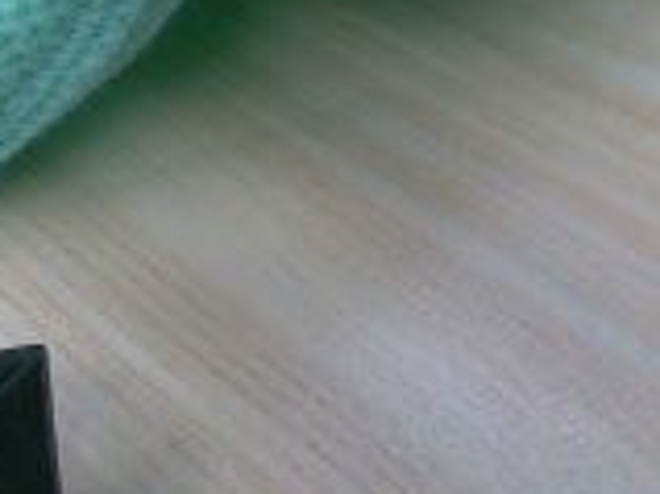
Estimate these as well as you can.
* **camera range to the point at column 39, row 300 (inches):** 4.5
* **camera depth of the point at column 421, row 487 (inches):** 3.9
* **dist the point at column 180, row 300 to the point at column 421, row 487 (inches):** 1.5
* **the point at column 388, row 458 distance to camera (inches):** 4.0
